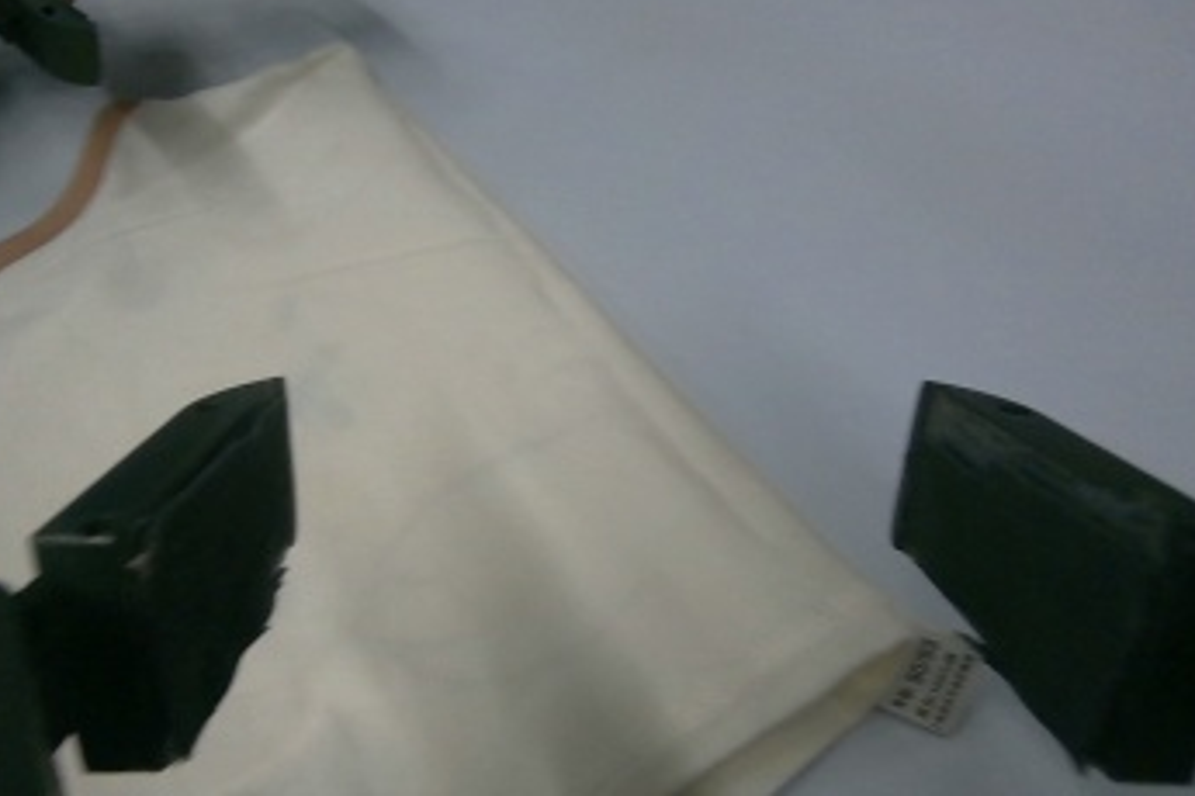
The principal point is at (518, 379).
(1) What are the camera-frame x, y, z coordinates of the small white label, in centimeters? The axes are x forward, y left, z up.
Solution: [13.6, -7.5, -5.7]
